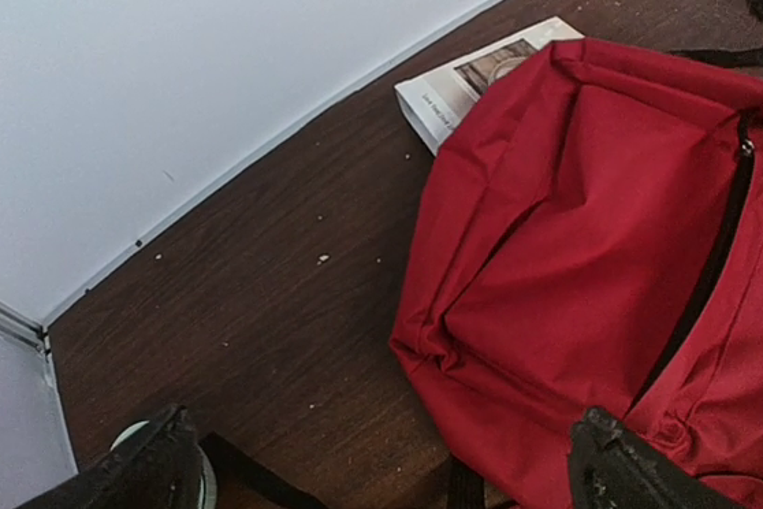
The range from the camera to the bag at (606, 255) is 295 millimetres.
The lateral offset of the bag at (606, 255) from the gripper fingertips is 156 millimetres right.
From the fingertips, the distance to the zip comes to 322 millimetres.
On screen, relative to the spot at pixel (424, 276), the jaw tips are lower.
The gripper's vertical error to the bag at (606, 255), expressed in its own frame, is 70 millimetres down.
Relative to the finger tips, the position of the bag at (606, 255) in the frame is higher.
